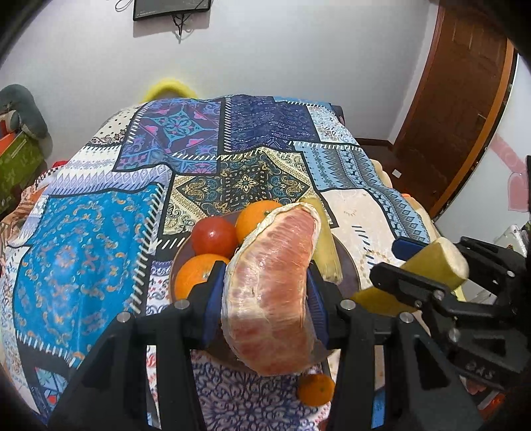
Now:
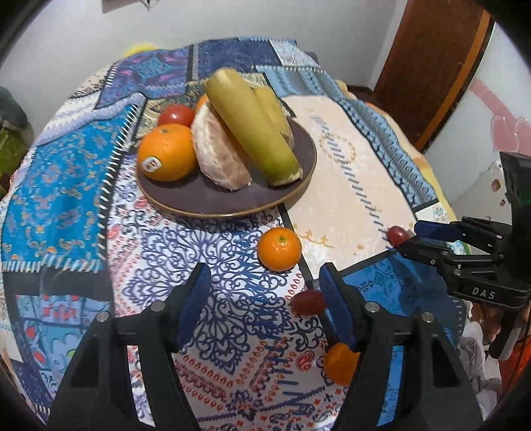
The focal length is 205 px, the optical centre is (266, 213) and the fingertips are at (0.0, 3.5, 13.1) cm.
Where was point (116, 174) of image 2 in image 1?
[145, 289]
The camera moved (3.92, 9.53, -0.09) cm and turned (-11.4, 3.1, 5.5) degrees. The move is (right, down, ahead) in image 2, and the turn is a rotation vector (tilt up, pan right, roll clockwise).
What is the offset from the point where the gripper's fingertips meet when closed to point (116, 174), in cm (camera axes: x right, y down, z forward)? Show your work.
Match in image 1: (145, 289)
Lens distortion: too large to triangulate
Depth ≈ 17.5 cm
Right of the camera ≈ -16.2 cm
Down from the camera ≈ -4.3 cm
Offset = (right, down, depth) - fingertips = (-16.2, -4.3, 17.5) - (0.0, 3.5, 13.1) = (-16.2, -7.8, 4.4) cm
Between the fingers? no
